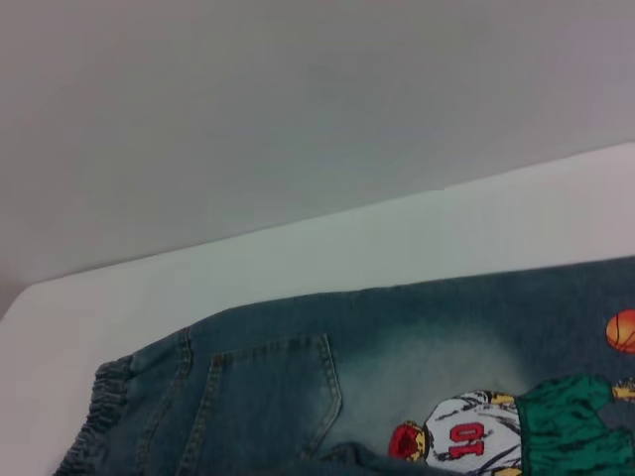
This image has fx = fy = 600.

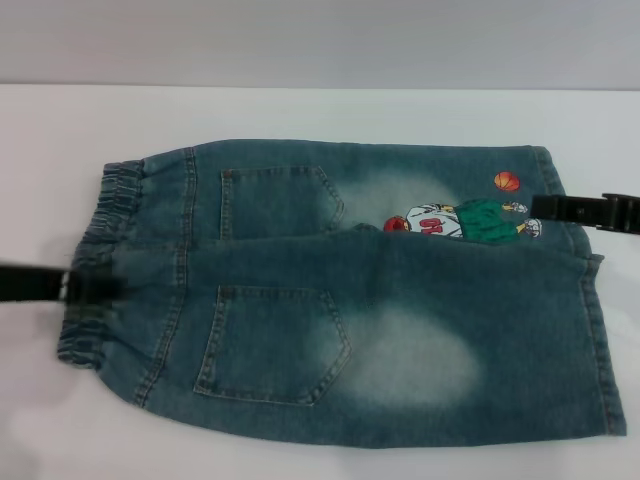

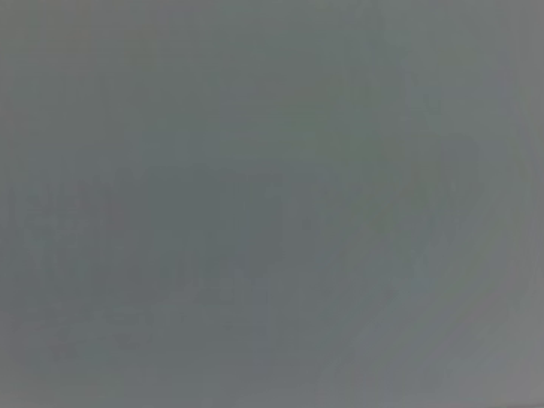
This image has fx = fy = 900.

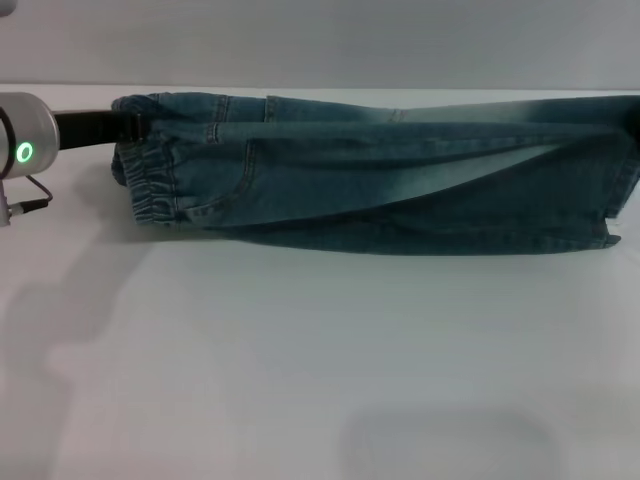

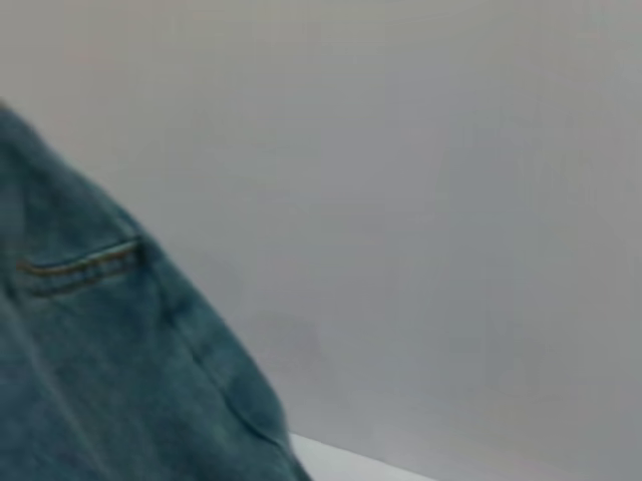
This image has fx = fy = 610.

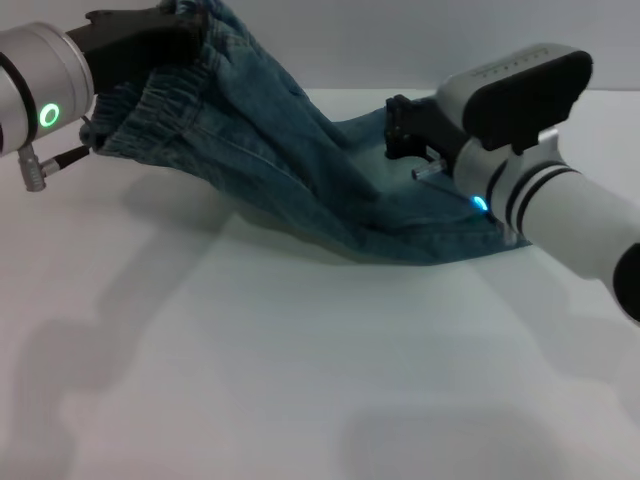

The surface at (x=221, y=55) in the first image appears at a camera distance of 44.9 cm.
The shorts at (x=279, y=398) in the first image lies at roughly 44.0 cm from the camera.
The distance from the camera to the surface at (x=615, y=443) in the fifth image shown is 32.0 cm.
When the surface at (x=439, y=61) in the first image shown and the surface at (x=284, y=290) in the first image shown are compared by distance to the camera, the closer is the surface at (x=439, y=61) in the first image shown.
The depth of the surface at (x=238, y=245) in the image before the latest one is 38.0 cm.
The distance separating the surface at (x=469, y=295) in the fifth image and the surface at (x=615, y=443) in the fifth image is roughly 10.7 cm.
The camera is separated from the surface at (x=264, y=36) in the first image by 42.8 cm.
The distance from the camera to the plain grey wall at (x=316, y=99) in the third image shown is 36.3 cm.
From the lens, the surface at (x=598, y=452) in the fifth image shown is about 32.6 cm away.
